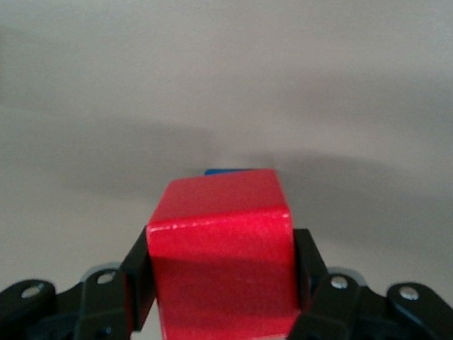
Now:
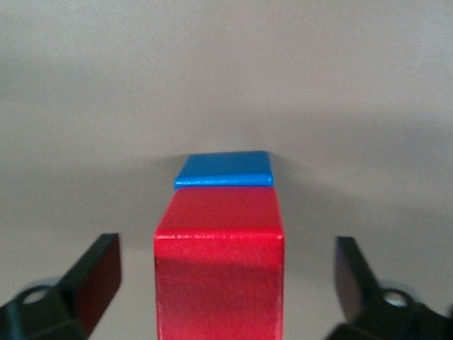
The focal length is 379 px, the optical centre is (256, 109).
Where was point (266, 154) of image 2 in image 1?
[276, 173]
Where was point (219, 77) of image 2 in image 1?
[235, 99]
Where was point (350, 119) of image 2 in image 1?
[358, 143]
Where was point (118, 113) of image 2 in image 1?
[141, 128]
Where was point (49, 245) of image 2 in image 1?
[78, 239]
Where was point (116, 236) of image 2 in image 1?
on the gripper
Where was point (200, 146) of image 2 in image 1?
[215, 161]
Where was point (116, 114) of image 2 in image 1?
[139, 129]
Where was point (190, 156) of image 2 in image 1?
[207, 170]
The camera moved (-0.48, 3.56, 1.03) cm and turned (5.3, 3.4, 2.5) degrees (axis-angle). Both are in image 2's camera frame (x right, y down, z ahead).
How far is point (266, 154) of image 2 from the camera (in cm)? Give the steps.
In image 1: (276, 173)
Lens distortion: small
Corrected for the turn = (276, 173) rotated by (-5.3, -3.4, -2.5) degrees = (257, 209)
Shift in y = 209 − 154 = 55 px
Pixels from centre = 209 − 109 = 100 px
Depth = (focal length × move down − pixels from centre × move ahead) / shift = (379 × 3.56 − 100 × 1.03) / 55 = (1349.24 − 103) / 55 = 1246.24 / 55 = 22.7 cm
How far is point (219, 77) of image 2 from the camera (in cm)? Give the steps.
In image 1: (235, 99)
Lens distortion: small
Corrected for the turn = (235, 99) rotated by (-5.3, -3.4, -2.5) degrees = (213, 136)
Shift in y = 136 − 77 = 59 px
Pixels from centre = 136 − 109 = 27 px
Depth = (focal length × move down − pixels from centre × move ahead) / shift = (379 × 3.56 − 27 × 1.03) / 59 = (1349.24 − 27.81) / 59 = 1321.43 / 59 = 22.4 cm
